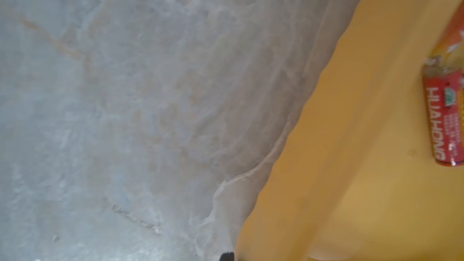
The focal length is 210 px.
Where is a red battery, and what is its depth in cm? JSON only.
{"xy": [442, 79], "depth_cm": 10.9}
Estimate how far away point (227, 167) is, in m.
0.113
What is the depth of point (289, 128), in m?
0.113
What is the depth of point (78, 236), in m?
0.109
